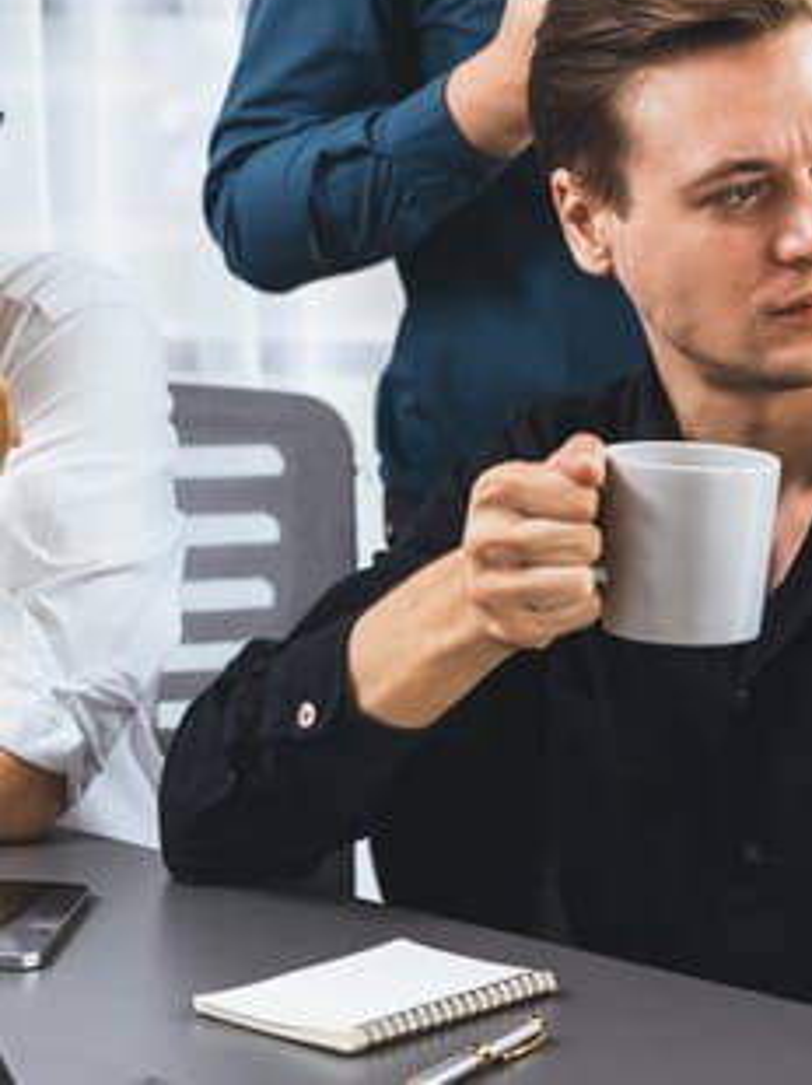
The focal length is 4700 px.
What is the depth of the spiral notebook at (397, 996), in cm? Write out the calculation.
Edge pixels: (193, 1007), (558, 984)
True size ≈ 19.9 cm
Size in the image = √((558 - 193)² + (1007 - 984)²) = 366 px
Depth = focal length · true size / size in the image = 4700 · 19.9 / 366 = 255.5 cm
